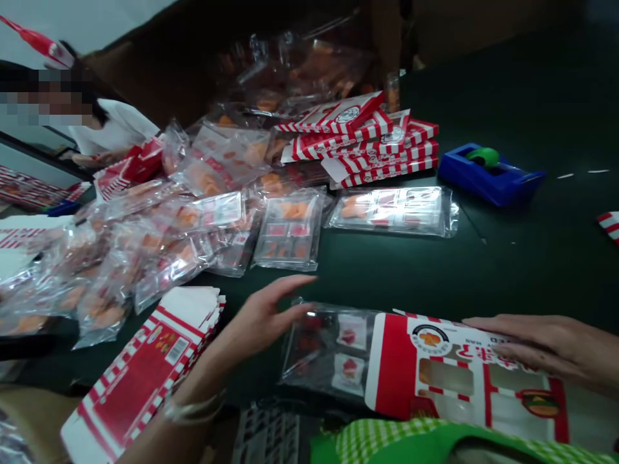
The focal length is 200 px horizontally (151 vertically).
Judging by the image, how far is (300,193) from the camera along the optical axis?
0.477 meters

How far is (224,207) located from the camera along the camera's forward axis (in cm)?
52.0

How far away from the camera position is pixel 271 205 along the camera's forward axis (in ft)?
1.605

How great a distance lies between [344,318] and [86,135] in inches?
63.18

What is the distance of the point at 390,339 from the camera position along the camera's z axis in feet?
0.785

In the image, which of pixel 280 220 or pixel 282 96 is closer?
pixel 280 220

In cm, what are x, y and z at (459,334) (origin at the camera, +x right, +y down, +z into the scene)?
(16.6, 15.1, 22.1)

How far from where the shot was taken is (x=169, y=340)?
1.153ft

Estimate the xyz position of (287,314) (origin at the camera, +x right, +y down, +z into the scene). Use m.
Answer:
(-0.026, 0.129, 0.243)

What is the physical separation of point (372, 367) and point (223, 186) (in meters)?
0.560

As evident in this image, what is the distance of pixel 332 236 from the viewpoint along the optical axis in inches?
15.04

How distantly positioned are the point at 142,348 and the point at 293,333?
274mm

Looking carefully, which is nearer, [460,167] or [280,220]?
[460,167]

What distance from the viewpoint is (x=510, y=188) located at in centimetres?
29.5

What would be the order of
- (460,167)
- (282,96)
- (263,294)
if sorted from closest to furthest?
(263,294) → (460,167) → (282,96)

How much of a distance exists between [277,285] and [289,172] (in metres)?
0.418

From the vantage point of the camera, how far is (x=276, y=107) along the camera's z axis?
564 millimetres

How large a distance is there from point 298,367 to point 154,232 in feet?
1.580

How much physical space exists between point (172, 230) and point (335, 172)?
44.0 centimetres

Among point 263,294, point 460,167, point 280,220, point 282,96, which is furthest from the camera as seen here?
point 282,96

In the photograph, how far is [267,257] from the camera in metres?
0.421

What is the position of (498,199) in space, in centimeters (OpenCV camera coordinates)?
(30.7, -7.0, 31.9)
